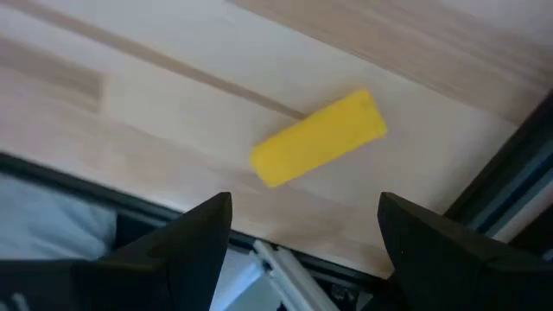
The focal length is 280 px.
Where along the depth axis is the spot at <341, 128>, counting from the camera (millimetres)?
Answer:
~156 millimetres
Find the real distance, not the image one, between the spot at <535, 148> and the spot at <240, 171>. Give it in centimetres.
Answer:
~17.1 centimetres
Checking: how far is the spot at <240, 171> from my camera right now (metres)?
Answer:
~0.187 metres
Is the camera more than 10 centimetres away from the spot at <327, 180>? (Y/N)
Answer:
Y
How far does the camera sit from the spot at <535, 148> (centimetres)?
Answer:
~15.3 centimetres
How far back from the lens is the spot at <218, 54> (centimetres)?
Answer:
~14.8 centimetres
